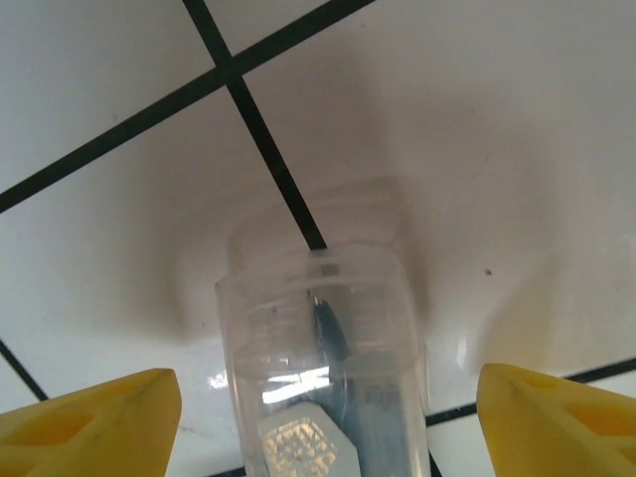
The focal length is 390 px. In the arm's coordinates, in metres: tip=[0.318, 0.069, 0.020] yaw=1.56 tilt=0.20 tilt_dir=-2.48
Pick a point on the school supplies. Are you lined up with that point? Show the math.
School supplies: at (318, 338)
Where the gripper would land: (326, 387)
Offset right in the picture ≈ -0.001 m
Offset up in the picture ≈ 0.013 m
Picture right, in the arm's axes = (cos(yaw), sin(yaw)) = (cos(1.56), sin(1.56)) = (0.011, 1.000)
Picture up, in the arm's axes = (-sin(yaw), cos(yaw)) = (-1.000, 0.011)
Move = offset right × picture right + offset up × picture up = -0.001 × (0.011, 1.000) + 0.013 × (-1.000, 0.011) = (-0.013, -0.001) m
New position = tip + move = (0.318, 0.069) + (-0.013, -0.001) = (0.305, 0.068) m
Distance to move = √((-0.013)² + (-0.001)²) = 0.013 m
Lined up (within 0.02 m)? 0.013 < 0.02, so yes
